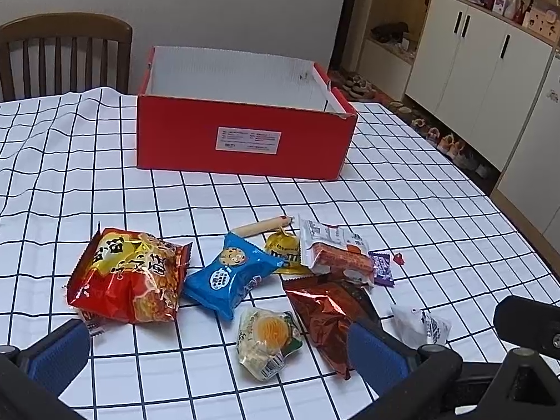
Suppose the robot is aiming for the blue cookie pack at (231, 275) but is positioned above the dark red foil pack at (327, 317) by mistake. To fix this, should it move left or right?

left

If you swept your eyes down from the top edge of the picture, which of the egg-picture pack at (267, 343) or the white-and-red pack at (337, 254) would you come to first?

the white-and-red pack

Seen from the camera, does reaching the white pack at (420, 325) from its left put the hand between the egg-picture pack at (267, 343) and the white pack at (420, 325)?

yes

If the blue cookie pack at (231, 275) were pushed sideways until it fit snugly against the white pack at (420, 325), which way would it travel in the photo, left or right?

right

